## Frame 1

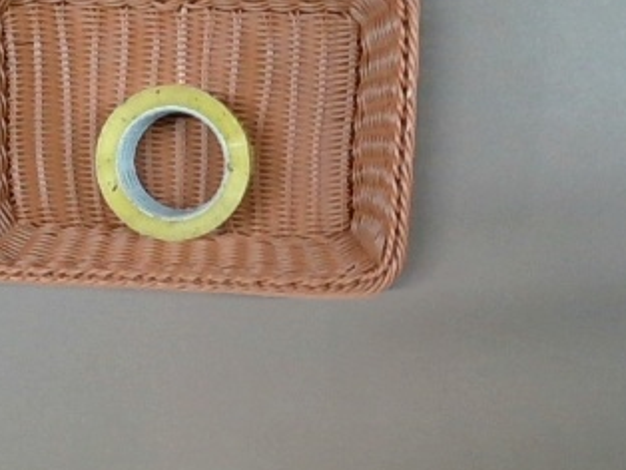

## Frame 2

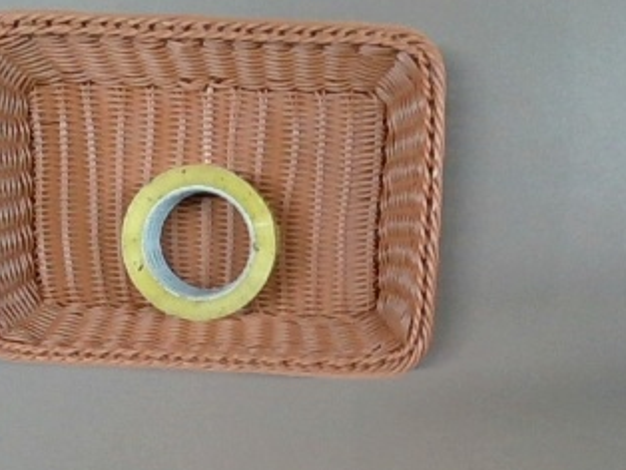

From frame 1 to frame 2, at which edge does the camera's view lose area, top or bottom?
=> Bottom.
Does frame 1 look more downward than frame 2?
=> Yes.
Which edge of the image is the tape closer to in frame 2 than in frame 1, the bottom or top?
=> Bottom.
